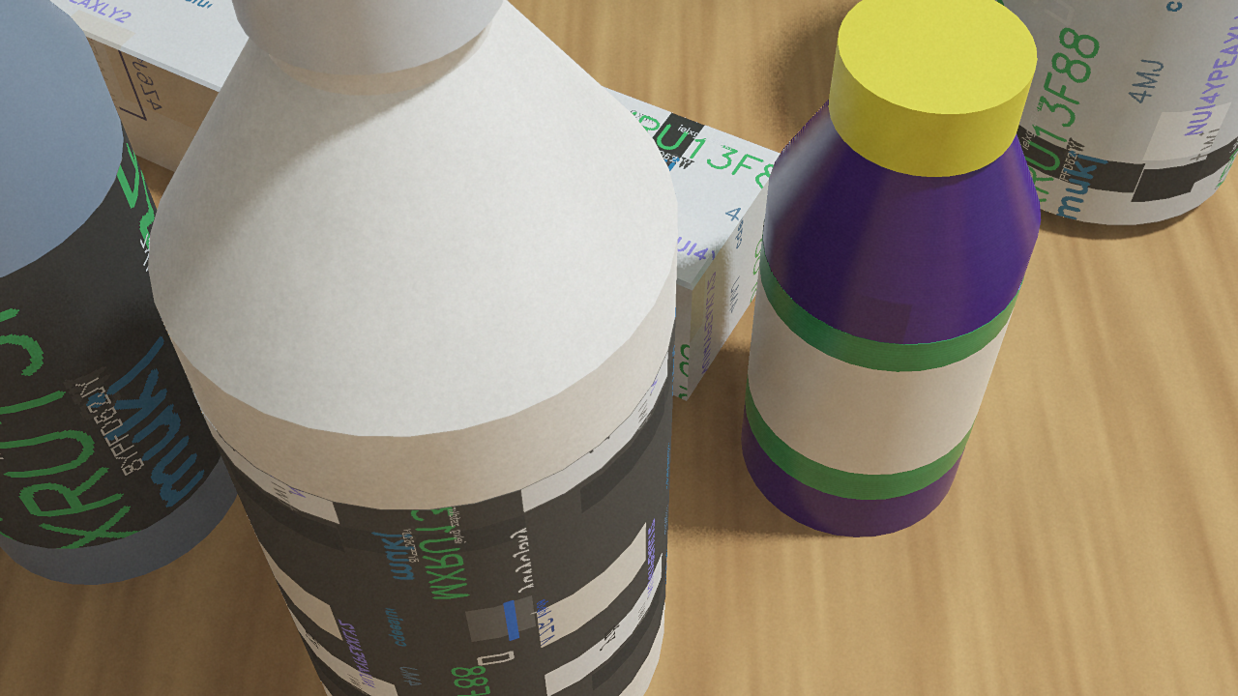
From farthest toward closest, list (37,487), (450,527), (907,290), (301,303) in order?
(37,487) > (907,290) > (450,527) > (301,303)

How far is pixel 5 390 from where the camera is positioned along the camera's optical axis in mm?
227

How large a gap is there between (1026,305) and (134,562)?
7.99 inches

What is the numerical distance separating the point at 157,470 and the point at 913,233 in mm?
146

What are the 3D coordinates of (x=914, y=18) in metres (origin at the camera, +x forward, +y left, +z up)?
(0.215, -0.046, 0.051)

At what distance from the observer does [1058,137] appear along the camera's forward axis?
0.313 meters

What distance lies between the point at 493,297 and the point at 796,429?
0.386ft

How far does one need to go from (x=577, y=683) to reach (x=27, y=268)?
0.358 ft

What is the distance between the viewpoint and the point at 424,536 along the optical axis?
17.9cm

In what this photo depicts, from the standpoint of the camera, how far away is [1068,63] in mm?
298

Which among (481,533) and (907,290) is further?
(907,290)

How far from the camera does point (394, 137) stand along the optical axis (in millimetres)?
149

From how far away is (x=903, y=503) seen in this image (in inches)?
10.84

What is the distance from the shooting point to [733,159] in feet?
0.966

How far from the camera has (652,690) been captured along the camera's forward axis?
0.264 metres

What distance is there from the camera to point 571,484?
181 mm

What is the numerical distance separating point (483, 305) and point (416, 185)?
0.016m

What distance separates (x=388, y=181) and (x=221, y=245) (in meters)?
0.024

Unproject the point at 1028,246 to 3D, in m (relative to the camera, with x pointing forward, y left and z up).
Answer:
(0.229, -0.068, 0.017)

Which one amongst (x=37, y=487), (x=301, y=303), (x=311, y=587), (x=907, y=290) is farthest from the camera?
(x=37, y=487)

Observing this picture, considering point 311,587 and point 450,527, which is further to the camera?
point 311,587

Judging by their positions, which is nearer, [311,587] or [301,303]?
[301,303]

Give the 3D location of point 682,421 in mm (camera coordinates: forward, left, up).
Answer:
(302, -14, -16)
